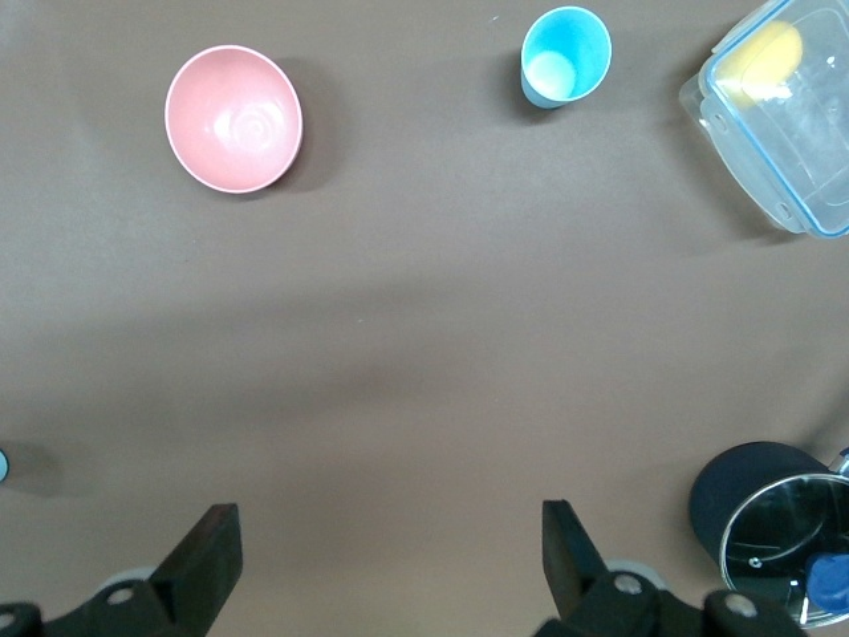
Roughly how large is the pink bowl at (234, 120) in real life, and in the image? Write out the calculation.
Physical size ≈ 13.4 cm
Edge pixels: (181, 67), (284, 170)
Size in the image = √((284 - 181)² + (170 - 67)²) = 146 px
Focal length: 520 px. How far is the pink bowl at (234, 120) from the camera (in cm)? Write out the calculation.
Distance = focal length · physical size / size in the image = 520 · 13.4 / 146 = 47.7 cm
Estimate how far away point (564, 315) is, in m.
0.559
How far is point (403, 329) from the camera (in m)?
0.572
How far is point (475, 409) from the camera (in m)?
0.586
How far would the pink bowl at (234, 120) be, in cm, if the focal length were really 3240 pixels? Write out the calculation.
Distance = focal length · physical size / size in the image = 3240 · 13.4 / 146 = 297.4 cm
